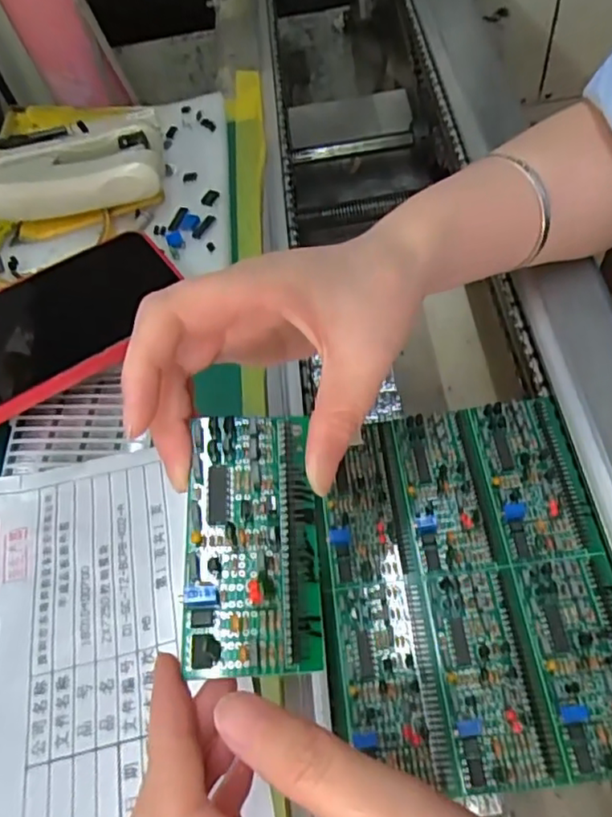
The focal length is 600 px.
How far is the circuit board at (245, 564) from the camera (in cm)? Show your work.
Endpoints: (251, 417), (251, 678)
Actual span: about 8.4 cm
Span in pixels = 678 - 417 = 261 px
Distance = focal length * actual span / span in pixels = 600 * 8.4 / 261 = 19.3 cm
